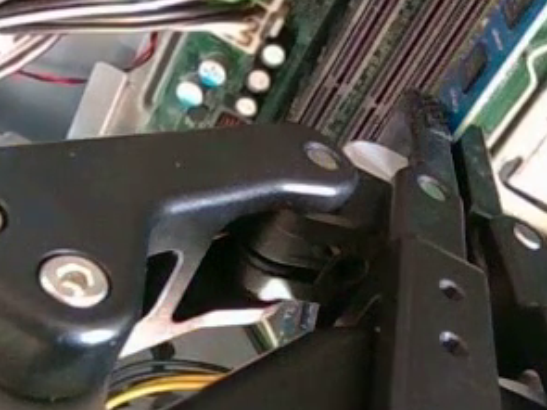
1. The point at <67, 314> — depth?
About 7.3 centimeters
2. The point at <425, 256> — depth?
About 9.9 centimeters
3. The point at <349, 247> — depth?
About 11.8 centimeters
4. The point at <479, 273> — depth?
About 10.1 centimeters
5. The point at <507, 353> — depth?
About 10.4 centimeters
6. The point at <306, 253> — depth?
About 11.7 centimeters
